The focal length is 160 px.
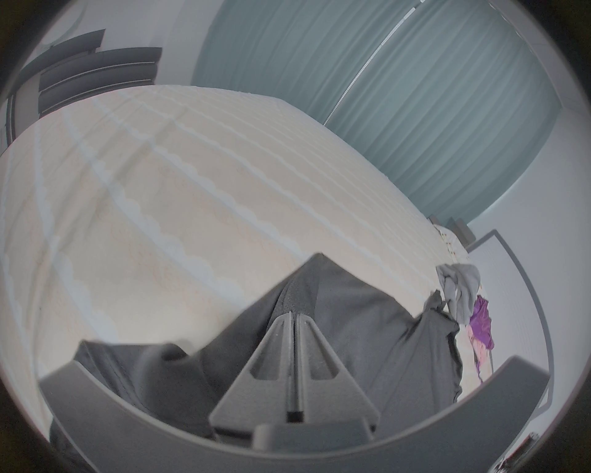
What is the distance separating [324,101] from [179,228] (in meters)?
1.444

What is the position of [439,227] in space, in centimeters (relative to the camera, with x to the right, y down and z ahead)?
(115.6, -7.3, 101.1)

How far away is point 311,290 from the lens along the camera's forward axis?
13.1 cm

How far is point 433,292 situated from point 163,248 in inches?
20.10

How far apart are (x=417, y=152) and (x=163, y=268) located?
158.0 cm

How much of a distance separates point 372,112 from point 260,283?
4.732 ft

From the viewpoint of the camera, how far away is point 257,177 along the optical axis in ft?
0.676

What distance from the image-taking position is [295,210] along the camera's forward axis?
20.6cm

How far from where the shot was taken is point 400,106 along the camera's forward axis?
854mm

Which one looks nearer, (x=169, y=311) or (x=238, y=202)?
(x=169, y=311)

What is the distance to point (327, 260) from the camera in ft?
0.560

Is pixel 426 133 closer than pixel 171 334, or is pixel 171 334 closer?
pixel 171 334

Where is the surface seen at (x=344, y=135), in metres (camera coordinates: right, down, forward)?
(0.405, -0.830, 1.154)

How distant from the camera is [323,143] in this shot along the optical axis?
0.534 m

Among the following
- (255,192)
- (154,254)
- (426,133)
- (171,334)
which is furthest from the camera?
(426,133)

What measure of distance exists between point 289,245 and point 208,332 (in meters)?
0.108

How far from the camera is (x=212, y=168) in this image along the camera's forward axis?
173 mm

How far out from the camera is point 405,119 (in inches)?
35.27

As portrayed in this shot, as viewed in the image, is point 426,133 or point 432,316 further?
point 426,133

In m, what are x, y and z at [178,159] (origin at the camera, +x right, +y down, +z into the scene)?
(-0.139, -0.093, 0.153)

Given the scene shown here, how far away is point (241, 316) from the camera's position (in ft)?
0.332

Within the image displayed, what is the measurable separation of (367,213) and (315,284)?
0.256 m

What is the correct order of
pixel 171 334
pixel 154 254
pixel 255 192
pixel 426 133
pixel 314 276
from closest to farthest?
1. pixel 171 334
2. pixel 154 254
3. pixel 314 276
4. pixel 255 192
5. pixel 426 133
